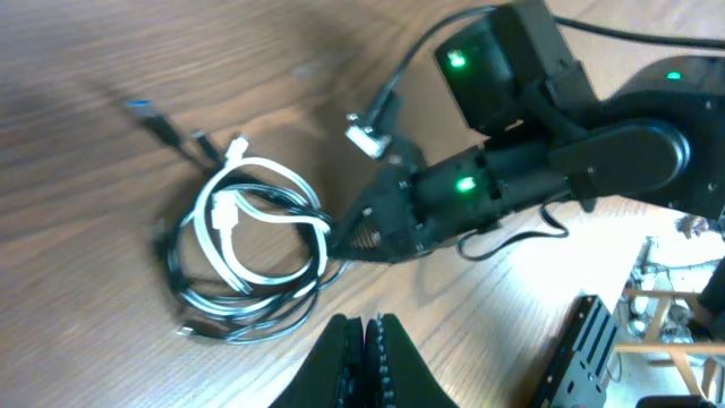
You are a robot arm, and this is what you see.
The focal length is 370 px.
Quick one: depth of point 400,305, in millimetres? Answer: 360
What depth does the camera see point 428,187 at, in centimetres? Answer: 26.1
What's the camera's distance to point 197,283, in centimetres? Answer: 27.5
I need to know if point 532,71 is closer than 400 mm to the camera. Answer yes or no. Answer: yes
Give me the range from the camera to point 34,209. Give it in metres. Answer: 0.239
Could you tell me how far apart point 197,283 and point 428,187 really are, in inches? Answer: 7.3
